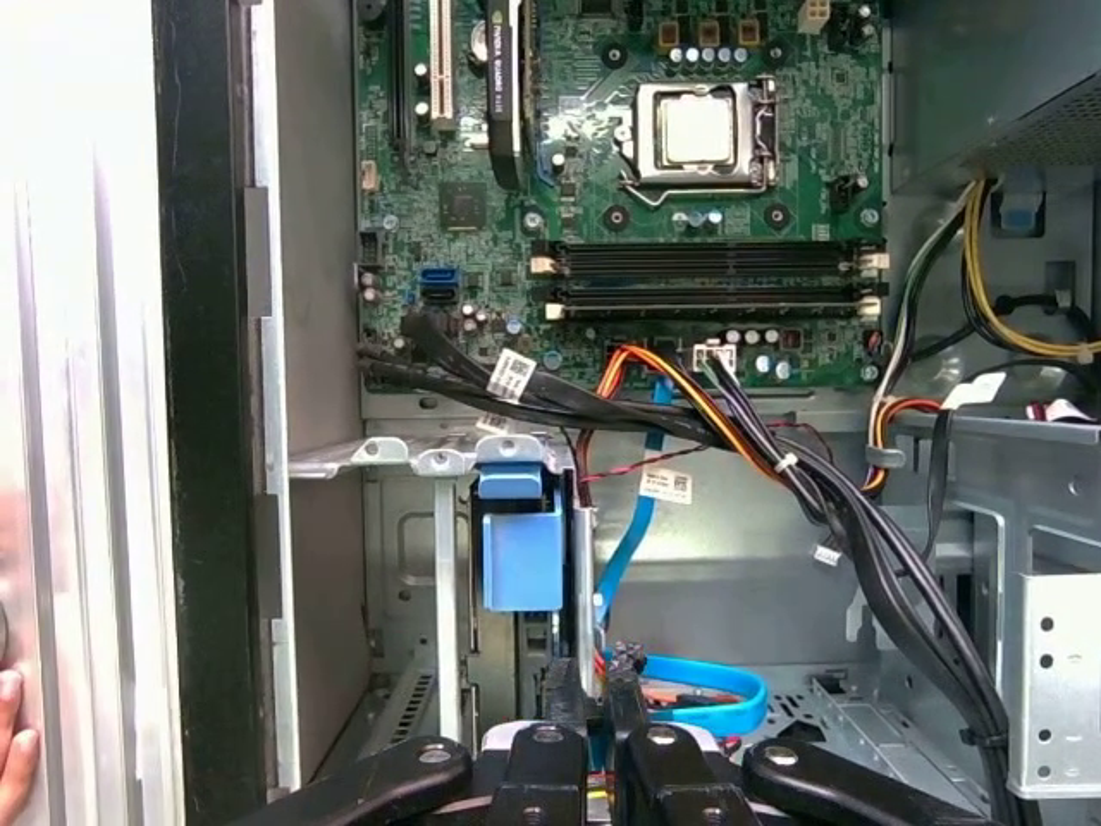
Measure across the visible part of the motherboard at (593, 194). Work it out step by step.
True span ≈ 24.3 cm
Endpoints: (360, 194), (881, 194)
Span in pixels = 881 − 360 = 521 px
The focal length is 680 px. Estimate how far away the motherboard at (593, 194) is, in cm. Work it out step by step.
Depth = focal length × true span / span in pixels = 680 × 24.3 / 521 = 31.7 cm
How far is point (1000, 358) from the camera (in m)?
0.33
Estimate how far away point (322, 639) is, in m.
0.26
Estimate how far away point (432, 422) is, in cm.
33.3
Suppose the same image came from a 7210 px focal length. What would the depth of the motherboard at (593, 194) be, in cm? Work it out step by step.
Depth = focal length × true span / span in pixels = 7210 × 24.3 / 521 = 336.3 cm
